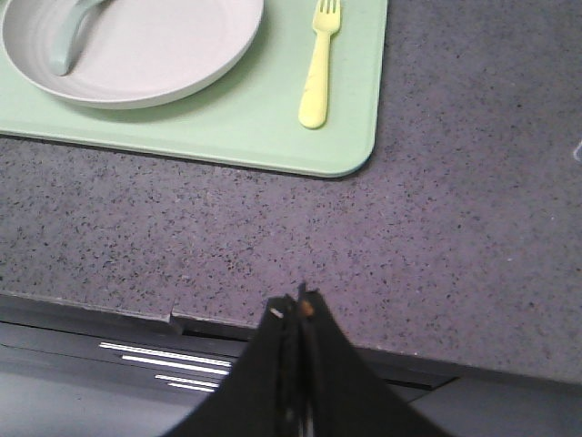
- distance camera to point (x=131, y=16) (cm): 43
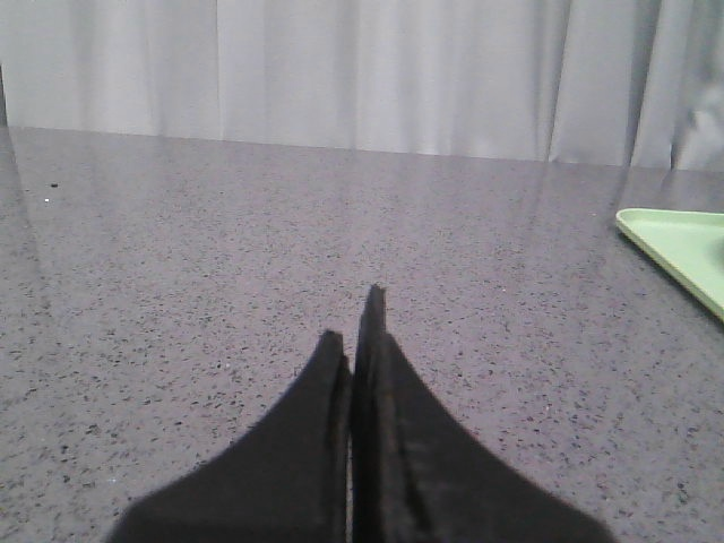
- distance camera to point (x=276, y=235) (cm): 44
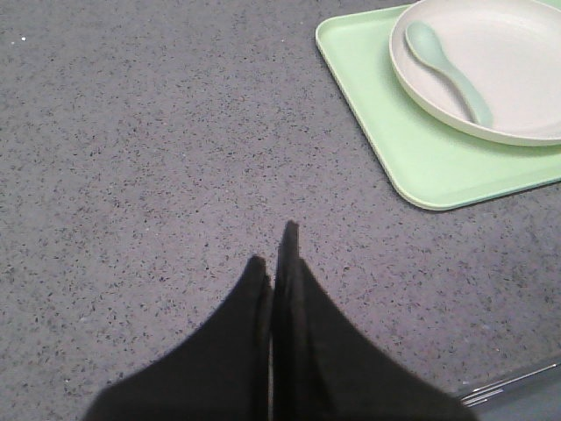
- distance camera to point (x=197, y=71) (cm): 45
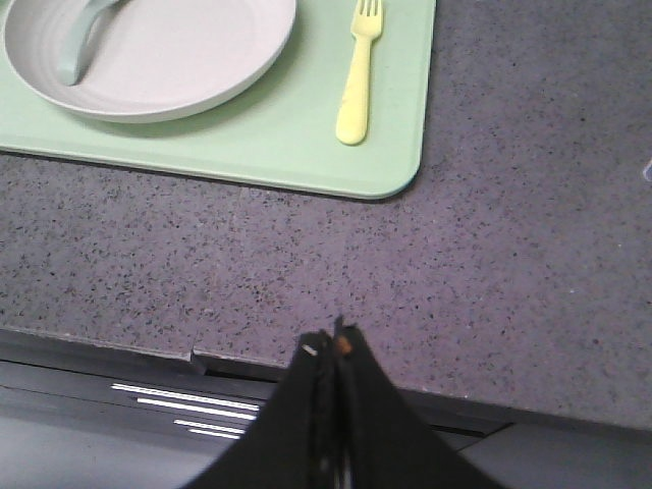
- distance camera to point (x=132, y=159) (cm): 36
